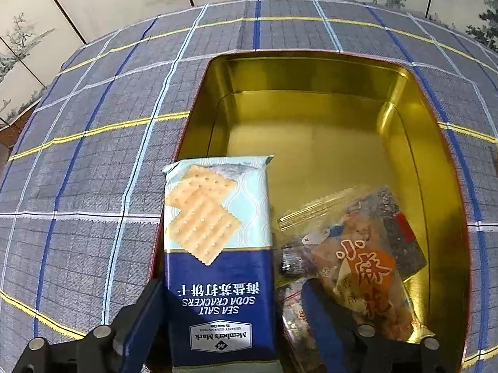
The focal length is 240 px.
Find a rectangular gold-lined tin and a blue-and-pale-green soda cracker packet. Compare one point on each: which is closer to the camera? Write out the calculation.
Rectangular gold-lined tin: at (314, 136), depth: about 18.6 cm
Blue-and-pale-green soda cracker packet: at (219, 263), depth: about 11.4 cm
Depths: 11.4 < 18.6
Closer: blue-and-pale-green soda cracker packet
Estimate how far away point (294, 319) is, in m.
0.121
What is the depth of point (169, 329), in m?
0.107
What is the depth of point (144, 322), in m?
0.081
